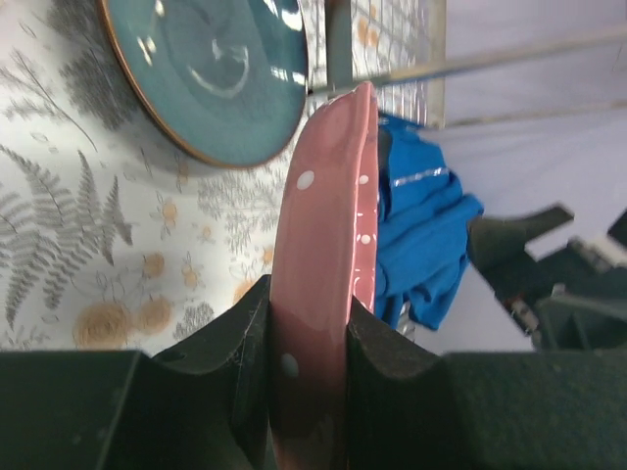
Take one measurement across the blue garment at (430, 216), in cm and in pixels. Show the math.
Physical size ≈ 32.0 cm
Edge pixels: (427, 326), (432, 144)
Apparent size = √((432 − 427)² + (326 − 144)²) = 182 px
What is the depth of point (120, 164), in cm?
26.4
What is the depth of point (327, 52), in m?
0.383
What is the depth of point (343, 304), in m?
0.098
